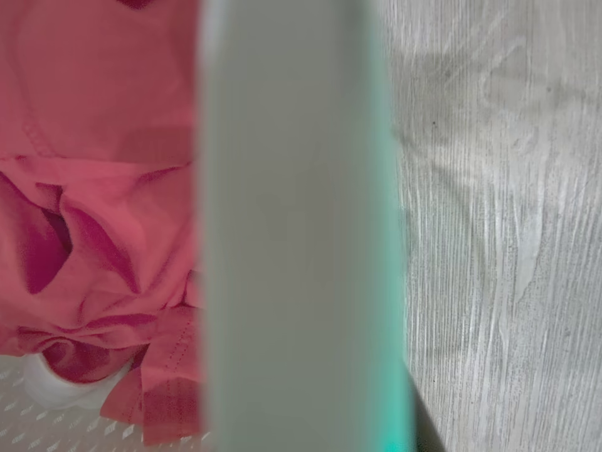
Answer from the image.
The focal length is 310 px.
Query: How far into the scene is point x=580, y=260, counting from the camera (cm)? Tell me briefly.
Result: That's 18.0cm.
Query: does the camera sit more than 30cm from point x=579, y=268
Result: no
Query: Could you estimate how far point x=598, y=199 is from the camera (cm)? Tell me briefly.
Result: I'd say 17.0cm.
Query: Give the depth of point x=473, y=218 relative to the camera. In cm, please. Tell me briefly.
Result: Depth: 19.0cm.
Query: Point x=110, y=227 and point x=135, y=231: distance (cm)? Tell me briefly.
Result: Best guess: 1.5cm.
